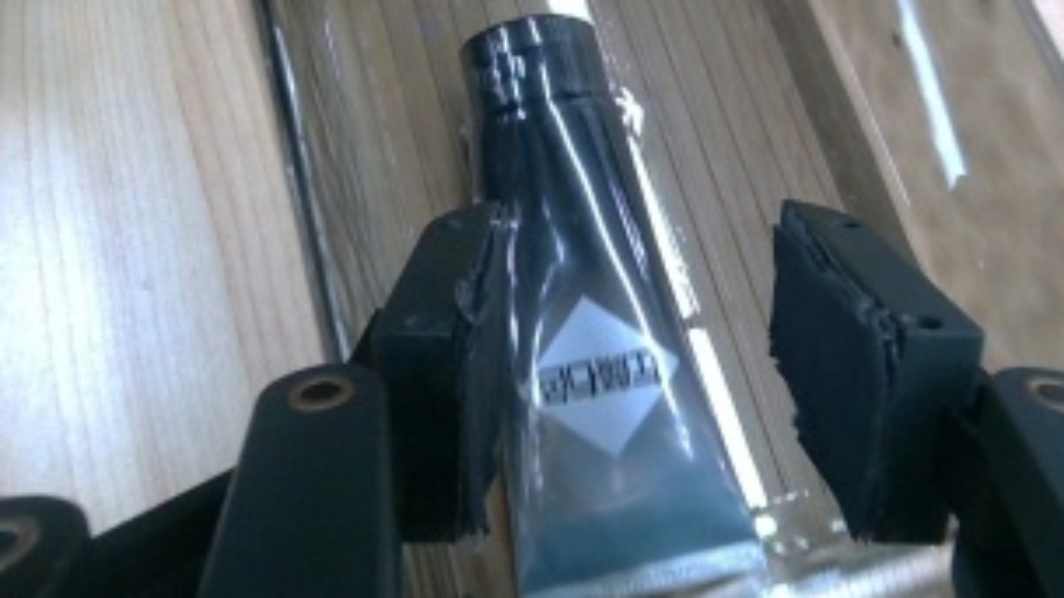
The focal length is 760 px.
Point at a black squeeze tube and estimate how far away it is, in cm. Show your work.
Position in the image: (631, 526)
Endpoints: (513, 24), (644, 593)
Apparent size = √((644 − 513)² + (593 − 24)²) = 584 px
Actual size ≈ 13.4 cm
Distance = focal length × actual size / apparent size = 760 × 13.4 / 584 = 17.4 cm
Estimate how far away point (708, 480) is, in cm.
16.5
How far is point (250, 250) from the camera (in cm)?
21.4
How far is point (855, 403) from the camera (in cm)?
7.8
